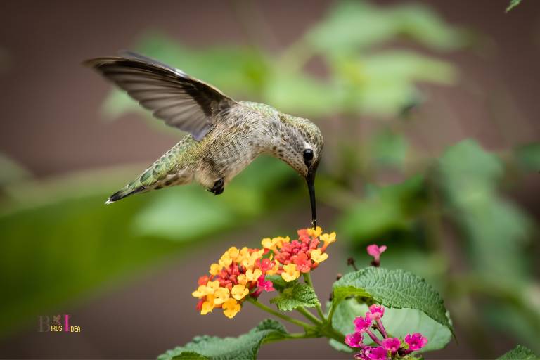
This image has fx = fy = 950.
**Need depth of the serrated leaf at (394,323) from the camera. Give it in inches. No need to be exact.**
Around 12in.

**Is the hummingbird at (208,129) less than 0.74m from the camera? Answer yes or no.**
yes

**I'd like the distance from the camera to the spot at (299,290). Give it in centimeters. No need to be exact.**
It's about 28cm away.

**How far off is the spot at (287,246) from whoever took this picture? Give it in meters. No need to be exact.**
Around 0.28m.

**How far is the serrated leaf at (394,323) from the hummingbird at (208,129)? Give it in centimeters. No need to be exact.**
Around 9cm, point to point.

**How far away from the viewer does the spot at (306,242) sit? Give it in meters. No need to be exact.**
Depth: 0.28m.

